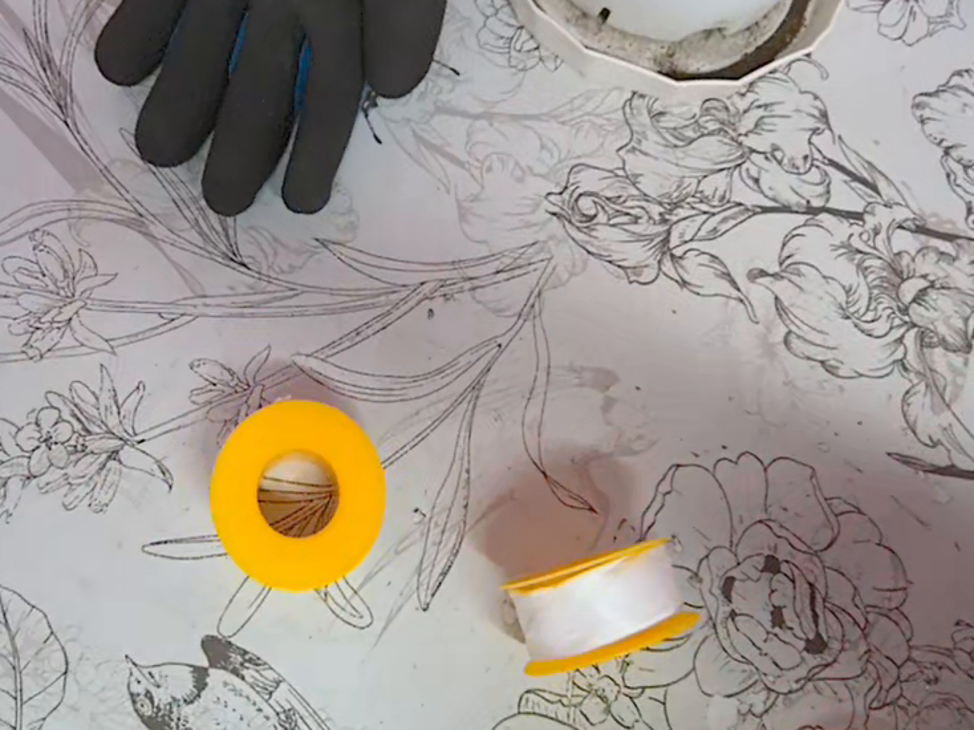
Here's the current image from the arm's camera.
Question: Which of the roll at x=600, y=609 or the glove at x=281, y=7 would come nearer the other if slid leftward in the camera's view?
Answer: the roll

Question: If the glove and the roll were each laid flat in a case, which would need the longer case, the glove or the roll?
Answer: the glove

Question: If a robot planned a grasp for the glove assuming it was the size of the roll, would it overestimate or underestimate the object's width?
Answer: underestimate

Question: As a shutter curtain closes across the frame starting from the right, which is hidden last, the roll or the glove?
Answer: the glove

